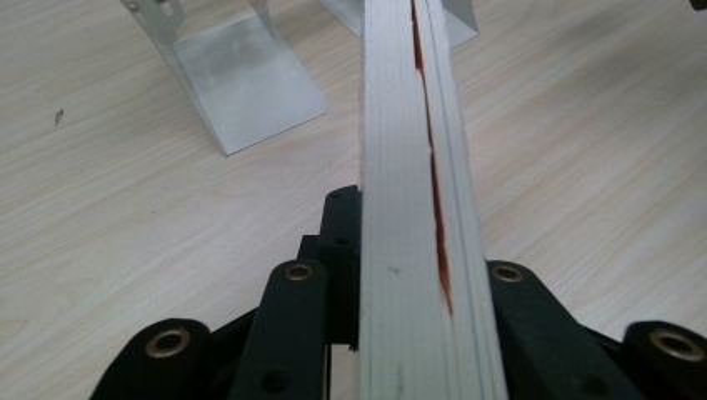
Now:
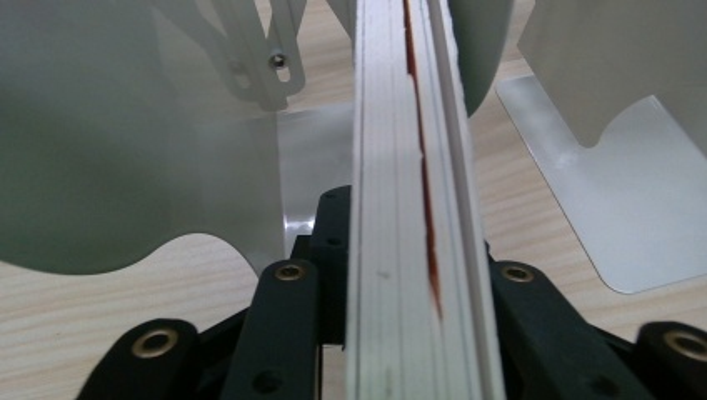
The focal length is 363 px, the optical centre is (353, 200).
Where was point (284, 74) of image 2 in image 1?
[167, 8]
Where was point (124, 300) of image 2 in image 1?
[99, 172]
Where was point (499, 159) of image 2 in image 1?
[325, 31]
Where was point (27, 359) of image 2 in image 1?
[39, 223]
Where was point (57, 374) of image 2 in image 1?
[67, 222]
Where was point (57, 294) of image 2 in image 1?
[44, 185]
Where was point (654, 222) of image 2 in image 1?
hidden
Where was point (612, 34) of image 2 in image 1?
out of view
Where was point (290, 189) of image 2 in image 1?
[196, 80]
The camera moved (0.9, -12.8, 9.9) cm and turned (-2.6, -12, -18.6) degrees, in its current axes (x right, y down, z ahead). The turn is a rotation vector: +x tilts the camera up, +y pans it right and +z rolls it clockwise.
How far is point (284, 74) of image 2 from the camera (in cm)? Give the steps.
In image 1: (167, 8)
Lens distortion: small
Corrected for the turn = (167, 8) rotated by (2.6, 12, 18.6) degrees = (319, -37)
Parallax in y = -37 − 74 = -111 px
Pixels from centre = -37 − 200 = -237 px
Depth = (focal length × move down − pixels from centre × move ahead) / parallax = (363 × (-12.8) − (-237) × 9.9) / (-111) = (-4646.4 − (-2346.3)) / (-111) = -2300.1 / (-111) = 20.7 cm
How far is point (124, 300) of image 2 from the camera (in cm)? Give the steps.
In image 1: (99, 172)
Lens distortion: small
Corrected for the turn = (99, 172) rotated by (2.6, 12, 18.6) degrees = (218, 99)
Parallax in y = 99 − 300 = -201 px
Pixels from centre = 99 − 200 = -101 px
Depth = (focal length × move down − pixels from centre × move ahead) / parallax = (363 × (-12.8) − (-101) × 9.9) / (-201) = (-4646.4 − (-999.9)) / (-201) = -3646.5 / (-201) = 18.1 cm
